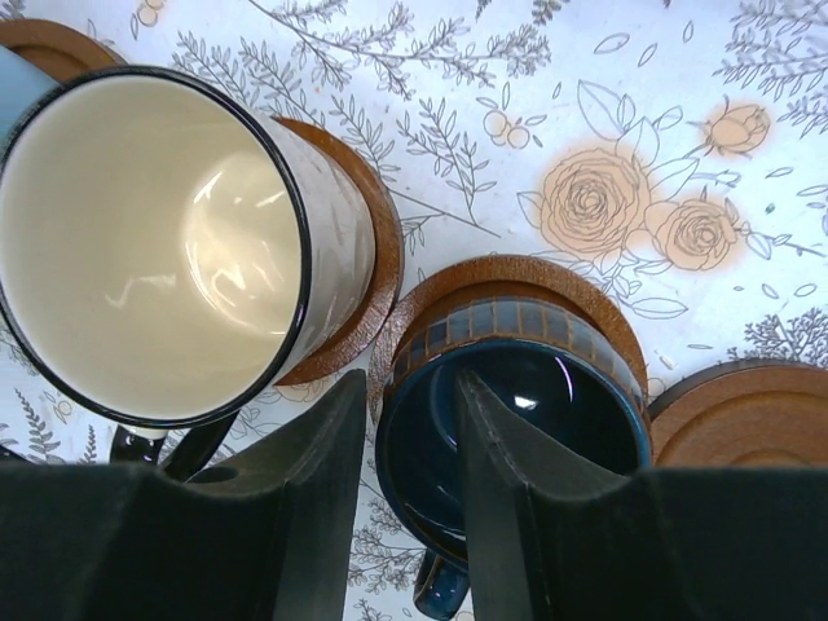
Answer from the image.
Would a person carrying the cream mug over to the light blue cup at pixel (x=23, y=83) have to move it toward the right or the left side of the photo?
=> Left.
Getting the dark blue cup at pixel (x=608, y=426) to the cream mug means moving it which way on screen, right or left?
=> Left.
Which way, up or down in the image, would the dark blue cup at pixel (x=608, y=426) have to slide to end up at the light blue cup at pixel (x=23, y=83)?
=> Up.
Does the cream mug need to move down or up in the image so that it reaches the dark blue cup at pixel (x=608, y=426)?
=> Down.
